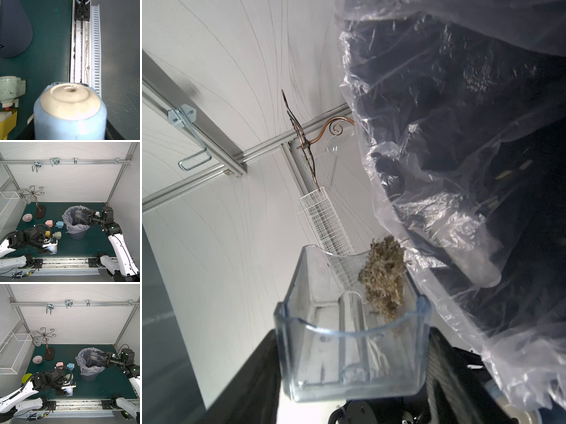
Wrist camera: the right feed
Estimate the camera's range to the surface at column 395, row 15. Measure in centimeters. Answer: 13.9 centimeters
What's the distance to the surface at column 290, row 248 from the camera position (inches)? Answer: 32.0 inches
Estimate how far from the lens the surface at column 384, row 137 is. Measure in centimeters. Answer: 21.4 centimeters
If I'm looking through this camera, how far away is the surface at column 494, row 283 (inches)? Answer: 7.0 inches
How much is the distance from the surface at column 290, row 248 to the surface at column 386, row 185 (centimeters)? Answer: 64.6 centimeters
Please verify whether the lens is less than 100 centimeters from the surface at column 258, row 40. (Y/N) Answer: Y
